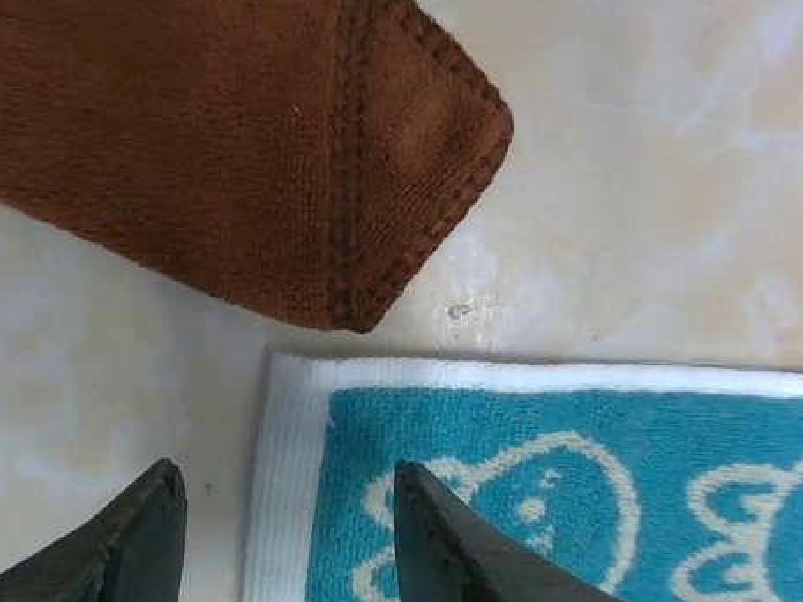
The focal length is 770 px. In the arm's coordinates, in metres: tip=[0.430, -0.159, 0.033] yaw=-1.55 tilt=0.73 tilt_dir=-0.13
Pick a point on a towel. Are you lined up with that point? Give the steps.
Towel: pixel (226, 110)
Spot straight below the gripper: (279, 463)
Offset right in the picture: about -0.012 m
Offset up in the picture: about 0.070 m
Picture right, in the arm's axes = (cos(yaw), sin(yaw)) = (cos(-1.55), sin(-1.55)) = (0.021, -1.000)
Picture up, in the arm's axes = (-sin(yaw), cos(yaw)) = (1.000, 0.021)
Move = offset right * picture right + offset up * picture up = -0.012 * (0.021, -1.000) + 0.070 * (1.000, 0.021) = (0.070, 0.013) m
New position = tip + move = (0.430, -0.159) + (0.070, 0.013) = (0.500, -0.146) m
Length of the move = sqrt(0.070^2 + 0.013^2) = 0.071 m
Lined up (within 0.02 m)? 0.071 >= 0.02, so no
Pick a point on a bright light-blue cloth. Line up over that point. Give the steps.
Bright light-blue cloth: pixel (777, 511)
Spot straight below the gripper: (279, 463)
Offset right in the picture: about 0.125 m
Offset up in the picture: about -0.017 m
Picture right, in the arm's axes = (cos(yaw), sin(yaw)) = (cos(-1.55), sin(-1.55)) = (0.021, -1.000)
Picture up, in the arm's axes = (-sin(yaw), cos(yaw)) = (1.000, 0.021)
Move = offset right * picture right + offset up * picture up = 0.125 * (0.021, -1.000) + (-0.017) * (1.000, 0.021) = (-0.014, -0.125) m
New position = tip + move = (0.430, -0.159) + (-0.014, -0.125) = (0.416, -0.284) m
Length of the move = sqrt((-0.014)^2 + (-0.125)^2) = 0.126 m
Lined up to begin with (within 0.02 m)? 0.126 >= 0.02, so no
